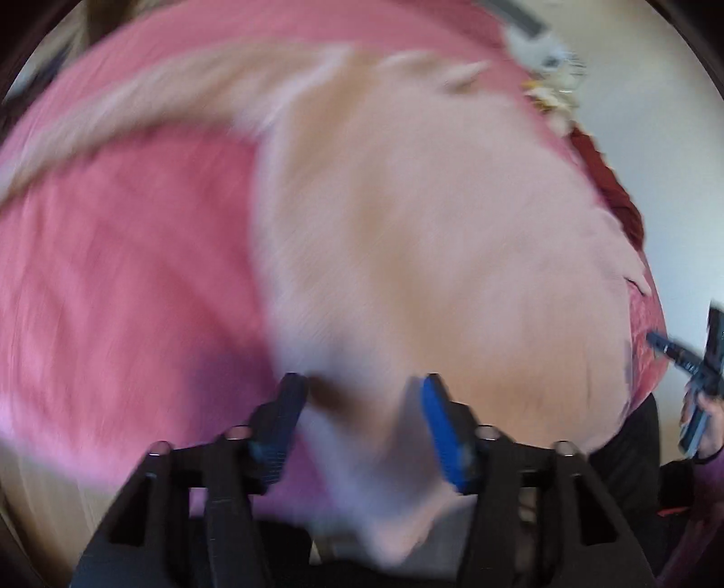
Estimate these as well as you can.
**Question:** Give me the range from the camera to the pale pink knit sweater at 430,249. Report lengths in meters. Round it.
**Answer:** 0.19

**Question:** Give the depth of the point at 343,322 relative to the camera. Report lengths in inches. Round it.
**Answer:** 6

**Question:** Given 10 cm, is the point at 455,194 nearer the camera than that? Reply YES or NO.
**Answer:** NO

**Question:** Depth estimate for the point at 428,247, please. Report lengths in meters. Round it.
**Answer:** 0.19

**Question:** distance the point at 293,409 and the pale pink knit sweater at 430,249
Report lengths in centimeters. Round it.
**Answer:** 15

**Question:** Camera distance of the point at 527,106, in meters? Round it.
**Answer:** 0.50

